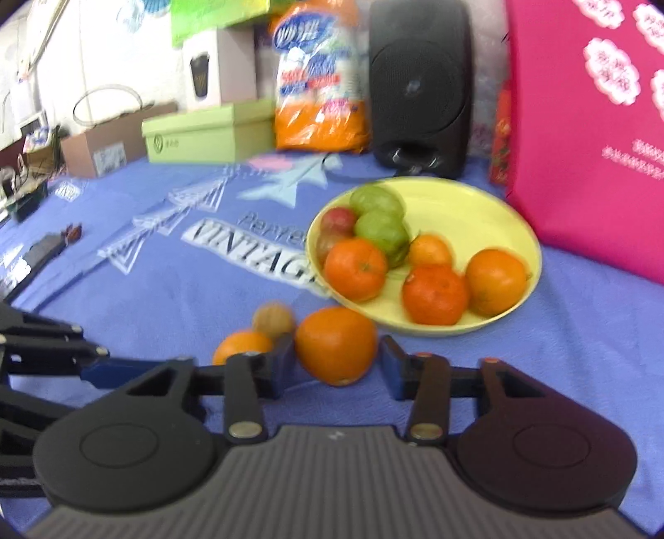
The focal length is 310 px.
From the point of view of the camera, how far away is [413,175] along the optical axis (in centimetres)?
35.1

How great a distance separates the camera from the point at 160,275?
0.793 feet

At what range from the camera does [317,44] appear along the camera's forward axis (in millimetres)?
371

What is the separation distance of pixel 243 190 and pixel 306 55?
0.234 metres

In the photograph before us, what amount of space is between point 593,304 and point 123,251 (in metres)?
0.443

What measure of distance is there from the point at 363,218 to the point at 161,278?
17.9cm

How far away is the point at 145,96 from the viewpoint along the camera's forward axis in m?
0.679

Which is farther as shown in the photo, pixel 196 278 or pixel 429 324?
pixel 196 278

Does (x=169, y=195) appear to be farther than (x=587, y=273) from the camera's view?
Yes

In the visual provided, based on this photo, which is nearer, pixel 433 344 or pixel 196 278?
pixel 433 344

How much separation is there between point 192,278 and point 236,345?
13.1 cm

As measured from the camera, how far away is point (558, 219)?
8.26 inches

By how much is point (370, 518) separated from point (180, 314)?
208 millimetres

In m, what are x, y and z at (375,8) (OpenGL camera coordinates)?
(0.050, 0.308, -0.272)

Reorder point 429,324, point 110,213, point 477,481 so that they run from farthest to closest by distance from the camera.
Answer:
point 110,213 → point 429,324 → point 477,481

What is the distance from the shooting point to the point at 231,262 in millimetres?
252

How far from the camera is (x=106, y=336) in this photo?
185 mm

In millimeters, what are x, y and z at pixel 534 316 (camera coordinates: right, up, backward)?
(137, -35, -178)

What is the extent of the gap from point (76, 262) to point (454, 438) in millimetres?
390

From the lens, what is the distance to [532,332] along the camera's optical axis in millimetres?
169

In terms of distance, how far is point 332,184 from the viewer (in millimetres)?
354

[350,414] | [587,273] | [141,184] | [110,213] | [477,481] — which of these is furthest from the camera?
[141,184]

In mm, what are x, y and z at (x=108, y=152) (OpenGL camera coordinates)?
(-513, 258, -527)
